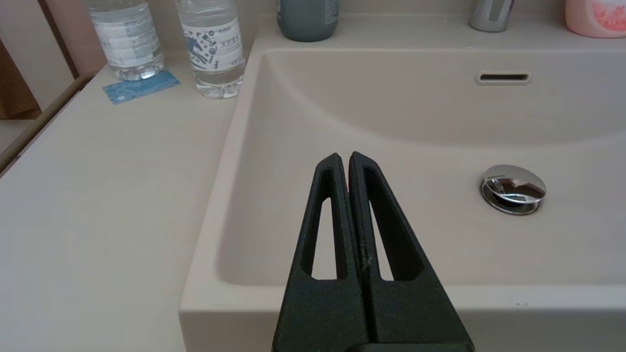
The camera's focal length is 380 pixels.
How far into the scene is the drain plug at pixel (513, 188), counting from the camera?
16.5 inches
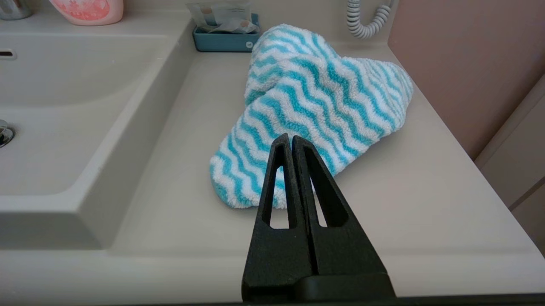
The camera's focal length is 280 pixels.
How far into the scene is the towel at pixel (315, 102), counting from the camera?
9.8 inches
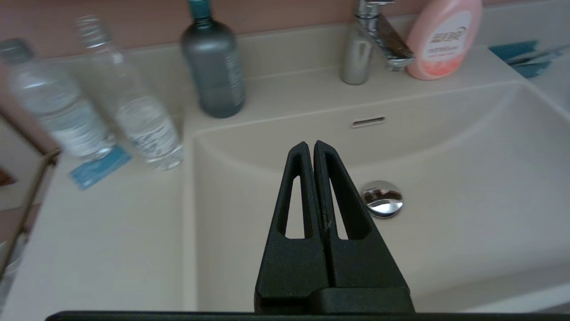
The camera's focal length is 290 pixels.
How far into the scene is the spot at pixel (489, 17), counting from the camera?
20.3 inches
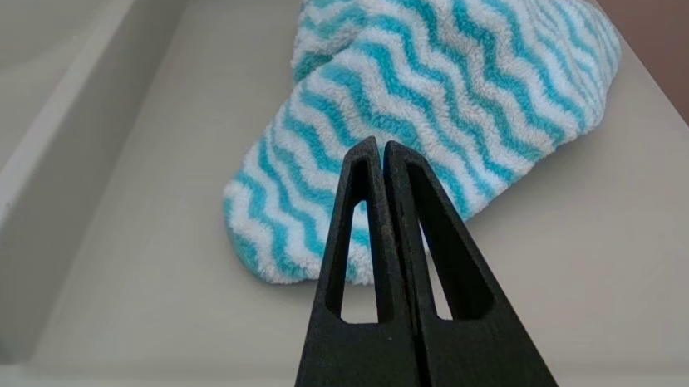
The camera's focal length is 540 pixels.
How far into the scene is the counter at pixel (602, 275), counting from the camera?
10.6 inches
